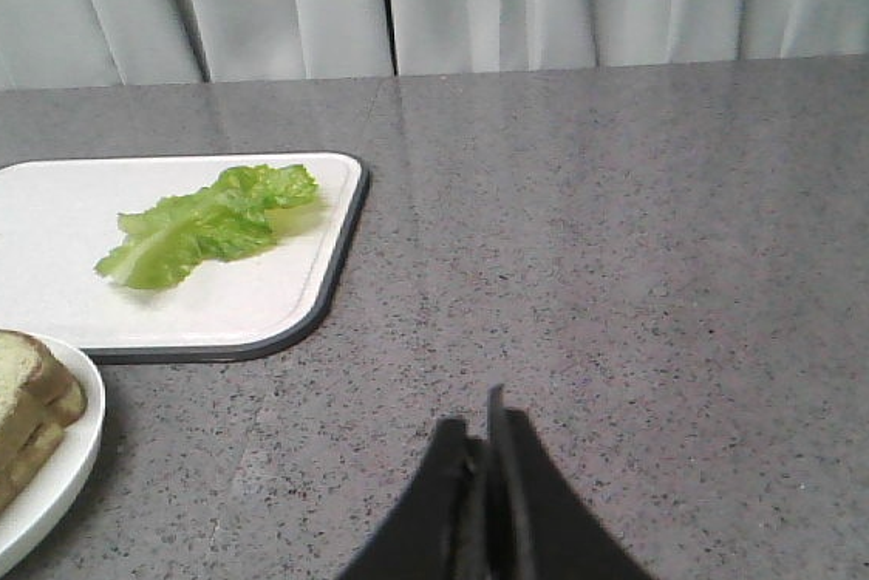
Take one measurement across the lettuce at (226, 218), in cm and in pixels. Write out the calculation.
Real size ~ 15.0 cm
Edge pixels: (98, 272), (315, 181)
Size in pixels = sqrt((315 - 98)**2 + (272 - 181)**2) = 235 px
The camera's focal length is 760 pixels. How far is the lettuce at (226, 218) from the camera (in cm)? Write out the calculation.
Depth = focal length * real size / size in pixels = 760 * 15.0 / 235 = 48.5 cm
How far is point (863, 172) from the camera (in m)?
0.55
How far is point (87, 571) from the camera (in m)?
0.32
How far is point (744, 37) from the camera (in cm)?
74.6
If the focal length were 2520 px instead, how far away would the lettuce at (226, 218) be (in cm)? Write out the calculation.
Depth = focal length * real size / size in pixels = 2520 * 15.0 / 235 = 160.9 cm
